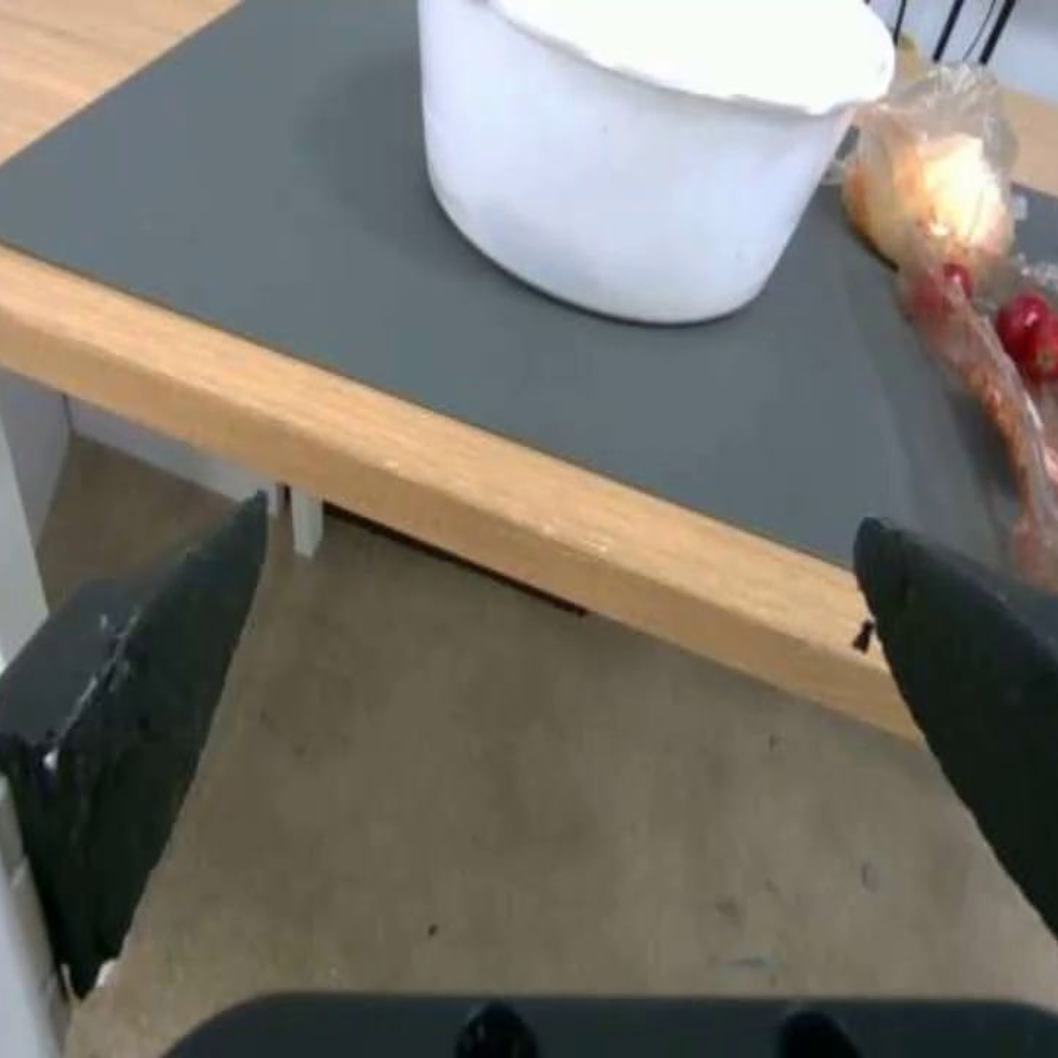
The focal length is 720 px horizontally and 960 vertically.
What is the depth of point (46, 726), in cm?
7.2
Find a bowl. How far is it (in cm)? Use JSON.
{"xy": [642, 149], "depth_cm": 26.4}
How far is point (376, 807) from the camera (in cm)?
101.7
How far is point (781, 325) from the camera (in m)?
0.348
